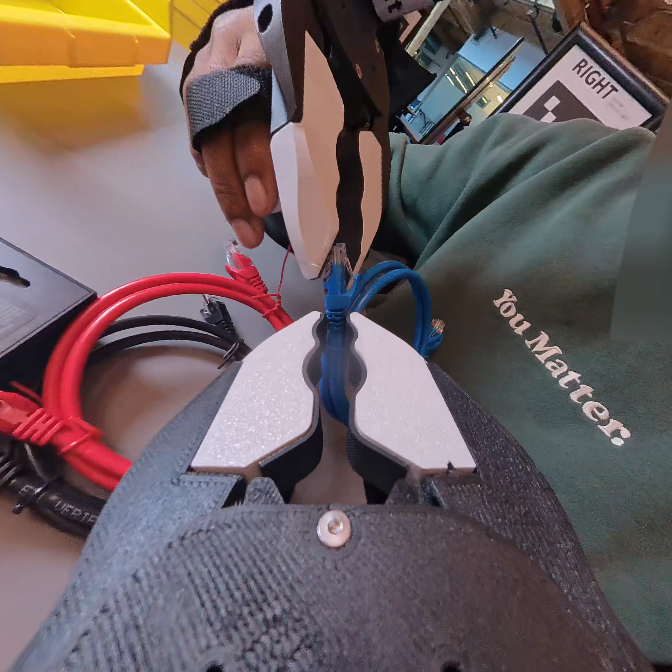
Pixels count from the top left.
more distant of the black switch located at (33, 301) / the yellow bin located at (84, 33) ... The yellow bin.
the grey table located at (90, 182) distance from viewpoint ... 20.4 cm.
point (151, 43) distance to camera ... 27.3 cm.
estimated depth of point (91, 177) ... 20.6 cm.
distance point (460, 439) to the yellow bin located at (84, 33) ... 36.0 cm.
point (584, 175) depth from viewpoint ... 23.5 cm.
